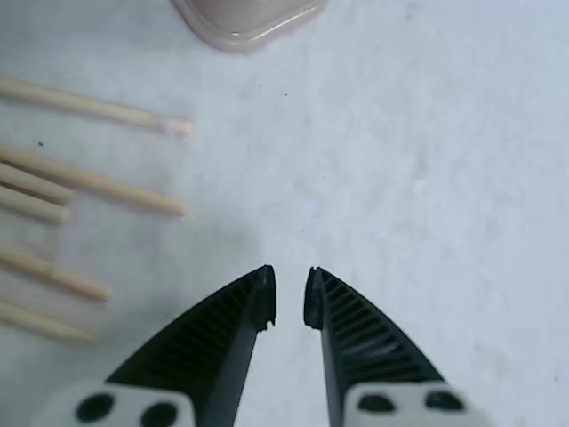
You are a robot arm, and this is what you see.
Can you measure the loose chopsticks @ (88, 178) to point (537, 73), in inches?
12.0 in.
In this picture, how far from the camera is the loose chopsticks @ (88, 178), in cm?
18.6 cm.
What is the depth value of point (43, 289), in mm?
180 mm.
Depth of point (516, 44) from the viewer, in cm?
29.0 cm.
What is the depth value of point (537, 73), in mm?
293 mm.
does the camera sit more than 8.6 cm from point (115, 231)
Yep.
